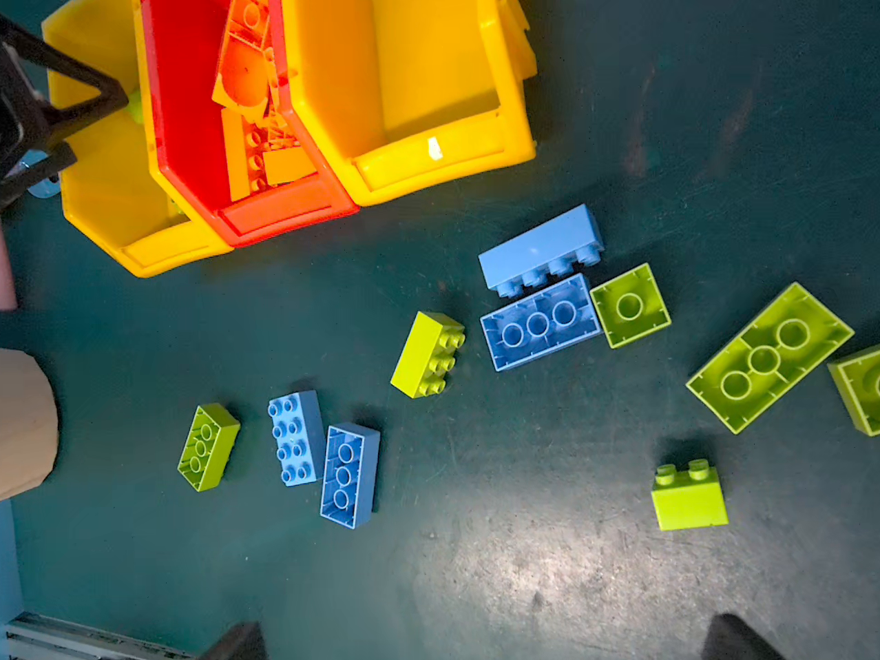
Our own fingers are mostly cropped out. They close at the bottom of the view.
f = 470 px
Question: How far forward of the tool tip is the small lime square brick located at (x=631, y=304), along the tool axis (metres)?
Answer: Estimated 0.18 m.

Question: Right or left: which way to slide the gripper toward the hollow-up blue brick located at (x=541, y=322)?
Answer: I'm going with right.

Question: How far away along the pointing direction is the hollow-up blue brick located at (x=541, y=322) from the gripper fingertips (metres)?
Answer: 0.19 m or so.

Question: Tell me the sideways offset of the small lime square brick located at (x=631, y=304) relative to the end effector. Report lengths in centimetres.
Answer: From here, 9 cm right.

